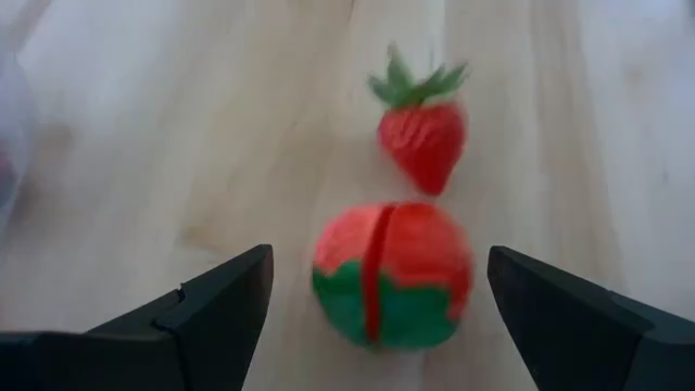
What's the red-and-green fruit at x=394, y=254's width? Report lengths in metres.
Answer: approx. 0.042 metres
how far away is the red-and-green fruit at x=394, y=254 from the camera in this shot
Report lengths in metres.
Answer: approx. 0.087 metres
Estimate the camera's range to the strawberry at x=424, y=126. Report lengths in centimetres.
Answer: approx. 11.5 centimetres
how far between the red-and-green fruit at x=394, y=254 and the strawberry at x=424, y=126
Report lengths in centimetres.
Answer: approx. 4.8 centimetres
